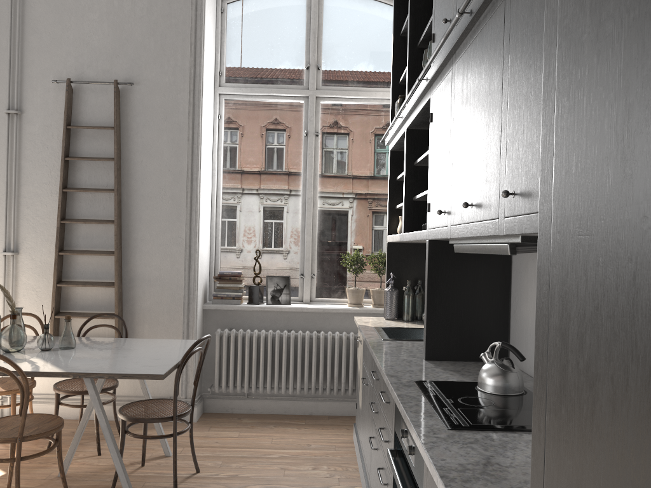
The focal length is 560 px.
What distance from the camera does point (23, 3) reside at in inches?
183

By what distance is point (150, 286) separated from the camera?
467 cm

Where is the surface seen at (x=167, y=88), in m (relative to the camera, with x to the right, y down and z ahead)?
(-1.31, -1.33, 4.66)

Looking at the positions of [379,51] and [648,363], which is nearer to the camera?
[648,363]

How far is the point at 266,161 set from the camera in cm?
518

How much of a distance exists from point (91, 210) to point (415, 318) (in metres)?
2.77

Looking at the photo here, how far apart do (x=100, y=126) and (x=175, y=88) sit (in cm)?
70

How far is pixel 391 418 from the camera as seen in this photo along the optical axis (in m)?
2.38

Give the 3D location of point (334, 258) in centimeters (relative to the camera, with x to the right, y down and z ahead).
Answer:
(8, 9, 520)

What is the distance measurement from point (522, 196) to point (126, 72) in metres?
4.07

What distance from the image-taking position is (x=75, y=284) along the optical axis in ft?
14.9

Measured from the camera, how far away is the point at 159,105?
4.66 m

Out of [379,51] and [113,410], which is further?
[379,51]

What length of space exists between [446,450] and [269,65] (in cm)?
438

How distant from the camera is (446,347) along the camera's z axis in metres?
2.71

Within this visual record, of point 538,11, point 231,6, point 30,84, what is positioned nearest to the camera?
point 538,11

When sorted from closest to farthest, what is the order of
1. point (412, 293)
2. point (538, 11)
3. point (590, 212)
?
point (590, 212), point (538, 11), point (412, 293)

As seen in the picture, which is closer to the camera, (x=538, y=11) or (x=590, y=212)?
(x=590, y=212)

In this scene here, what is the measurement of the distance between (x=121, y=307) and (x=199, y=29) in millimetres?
2385

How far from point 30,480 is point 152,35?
343 cm

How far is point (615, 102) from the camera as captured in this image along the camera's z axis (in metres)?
0.63

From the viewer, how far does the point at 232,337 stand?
4.77m

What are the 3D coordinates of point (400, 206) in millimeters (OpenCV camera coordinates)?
(539, -305, 4031)
